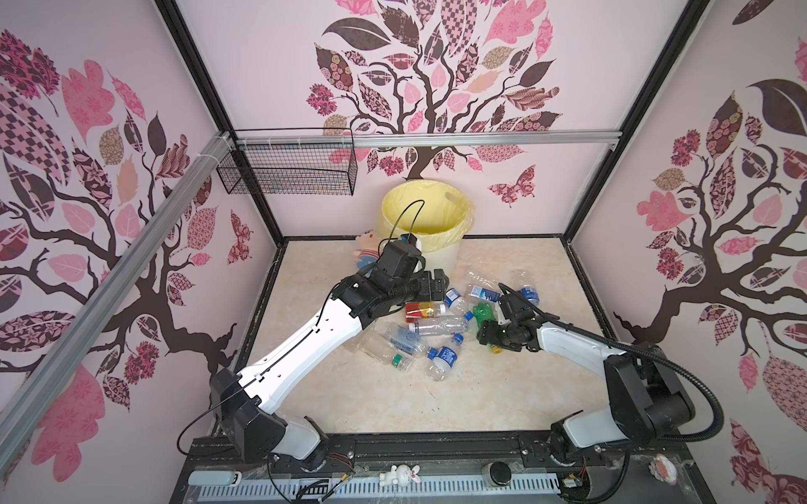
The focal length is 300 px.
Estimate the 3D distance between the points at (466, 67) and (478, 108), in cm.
12.0
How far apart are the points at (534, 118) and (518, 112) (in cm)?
5.5
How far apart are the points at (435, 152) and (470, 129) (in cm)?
13.2
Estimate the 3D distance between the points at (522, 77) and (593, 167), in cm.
44.5
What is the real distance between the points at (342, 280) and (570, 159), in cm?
93.6
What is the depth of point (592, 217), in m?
1.15
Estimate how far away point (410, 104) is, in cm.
88.5
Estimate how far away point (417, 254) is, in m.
0.55
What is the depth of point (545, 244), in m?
1.23
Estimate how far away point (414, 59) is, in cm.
79.5
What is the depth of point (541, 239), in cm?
124.7
